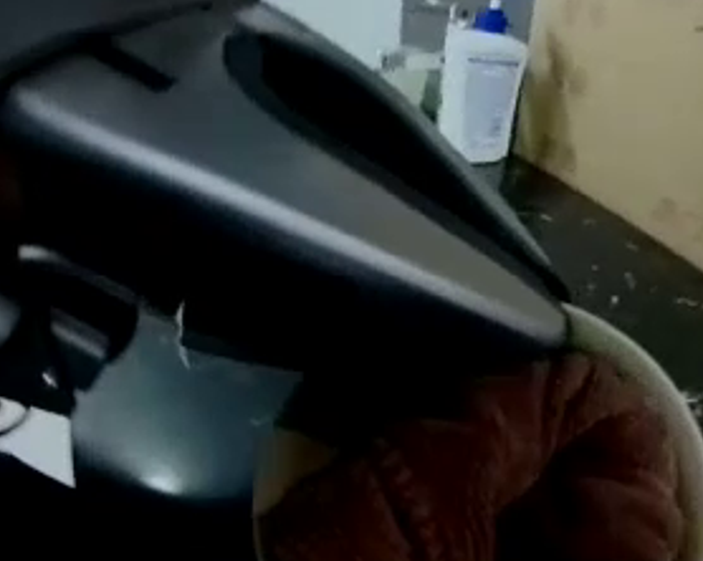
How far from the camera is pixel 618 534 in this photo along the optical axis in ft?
0.196

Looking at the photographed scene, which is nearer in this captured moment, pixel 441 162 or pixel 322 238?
pixel 322 238

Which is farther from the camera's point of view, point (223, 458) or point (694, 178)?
point (694, 178)

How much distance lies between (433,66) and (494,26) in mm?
93

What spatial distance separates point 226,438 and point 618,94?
1.509 feet

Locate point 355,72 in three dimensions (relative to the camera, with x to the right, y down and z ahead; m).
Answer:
(-0.001, -0.048, 0.088)

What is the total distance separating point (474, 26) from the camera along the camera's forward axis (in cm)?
38.4

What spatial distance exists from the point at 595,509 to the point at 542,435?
0.073ft

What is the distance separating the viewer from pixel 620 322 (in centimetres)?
22.8

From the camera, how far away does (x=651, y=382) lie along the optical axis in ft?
0.262

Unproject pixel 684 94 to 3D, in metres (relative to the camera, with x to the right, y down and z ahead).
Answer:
(0.288, -0.190, 0.258)

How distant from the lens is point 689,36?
0.765ft

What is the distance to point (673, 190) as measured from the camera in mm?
302

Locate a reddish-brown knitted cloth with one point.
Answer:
[456, 481]

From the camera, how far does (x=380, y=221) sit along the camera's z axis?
2.35 inches

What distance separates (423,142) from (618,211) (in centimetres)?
40.9

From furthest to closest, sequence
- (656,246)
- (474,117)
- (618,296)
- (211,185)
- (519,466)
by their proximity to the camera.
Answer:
(474,117)
(656,246)
(618,296)
(519,466)
(211,185)

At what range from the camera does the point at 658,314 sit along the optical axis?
9.04 inches
